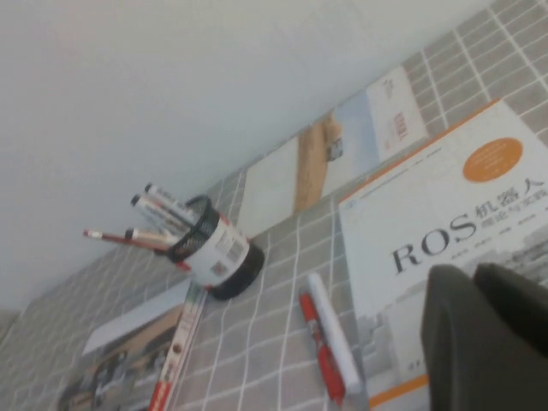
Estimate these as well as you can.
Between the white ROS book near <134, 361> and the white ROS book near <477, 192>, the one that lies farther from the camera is the white ROS book near <134, 361>.
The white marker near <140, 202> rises 0.147 metres from the table.
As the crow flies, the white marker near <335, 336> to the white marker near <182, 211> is 0.249 metres.
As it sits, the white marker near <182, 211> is 0.145 metres tall.
